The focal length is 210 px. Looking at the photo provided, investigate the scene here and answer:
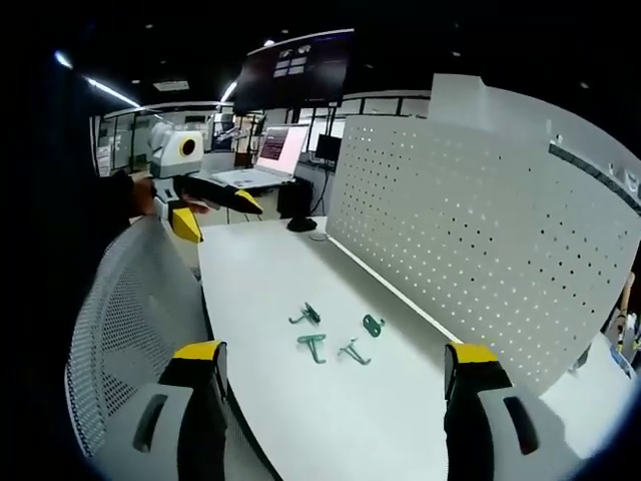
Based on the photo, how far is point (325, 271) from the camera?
0.49 metres

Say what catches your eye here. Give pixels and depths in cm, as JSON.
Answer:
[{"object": "white table", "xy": [260, 281], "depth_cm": 41.2}]

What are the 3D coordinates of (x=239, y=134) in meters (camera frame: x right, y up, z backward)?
(-1.996, 2.387, -3.770)

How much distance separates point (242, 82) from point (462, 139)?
1015 millimetres

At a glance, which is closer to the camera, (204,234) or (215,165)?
(204,234)

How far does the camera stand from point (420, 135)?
346 millimetres

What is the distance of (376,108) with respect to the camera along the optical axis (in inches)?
148.70

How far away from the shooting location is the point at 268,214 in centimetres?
283.2

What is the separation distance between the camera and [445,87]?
2.07m

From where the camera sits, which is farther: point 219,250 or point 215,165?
point 215,165

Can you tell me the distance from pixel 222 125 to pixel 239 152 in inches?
51.80

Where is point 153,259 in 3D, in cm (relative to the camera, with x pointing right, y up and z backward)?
(-26.6, -1.9, -23.0)

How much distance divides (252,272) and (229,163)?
4.10 meters

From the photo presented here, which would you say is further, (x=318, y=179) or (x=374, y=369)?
(x=318, y=179)

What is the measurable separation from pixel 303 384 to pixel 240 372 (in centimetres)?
8.6

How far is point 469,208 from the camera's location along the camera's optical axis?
29.6 cm

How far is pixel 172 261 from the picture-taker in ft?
0.94

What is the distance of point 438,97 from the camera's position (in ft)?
7.24
